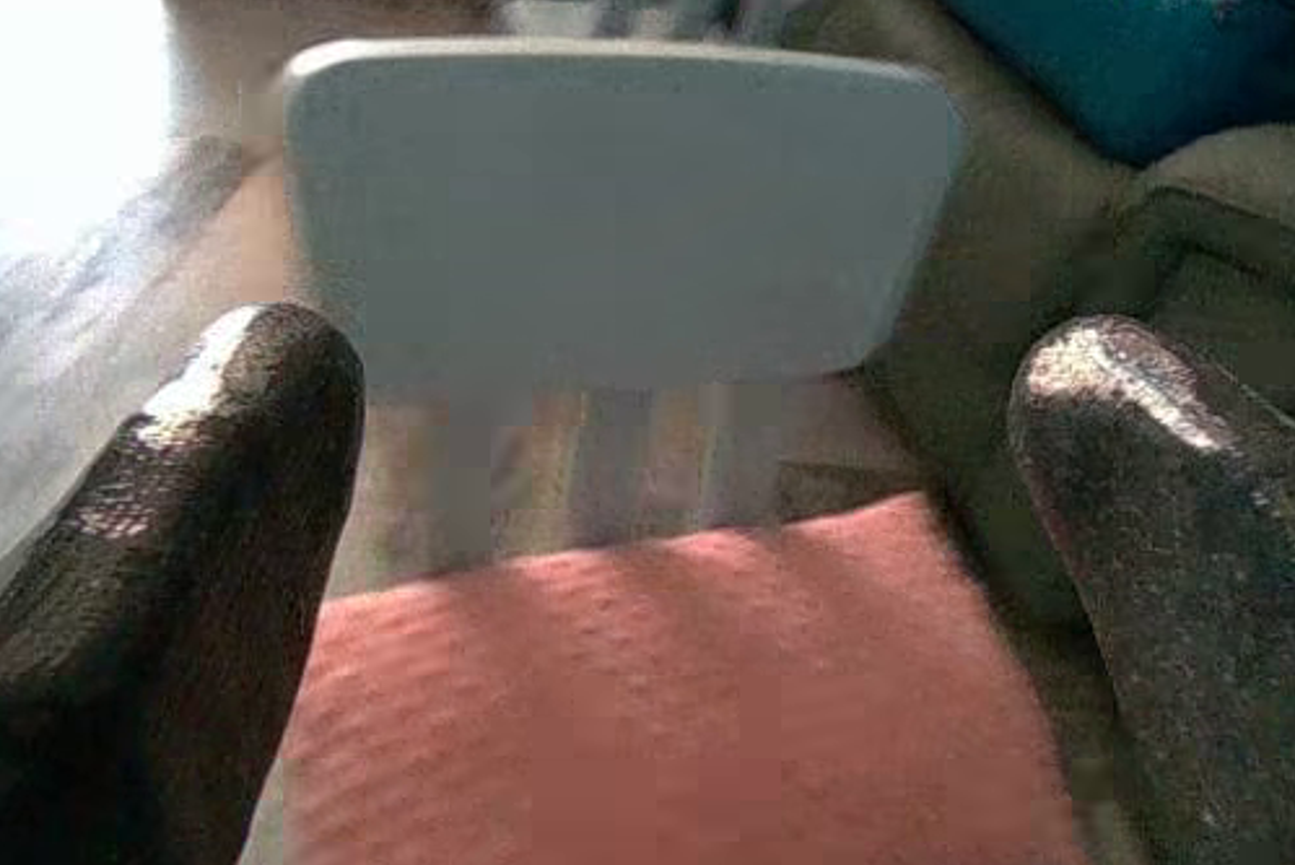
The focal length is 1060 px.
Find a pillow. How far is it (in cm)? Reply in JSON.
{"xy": [665, 718], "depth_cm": 53.8}
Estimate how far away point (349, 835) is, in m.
0.489
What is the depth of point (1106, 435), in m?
0.088
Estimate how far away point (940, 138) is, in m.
0.605
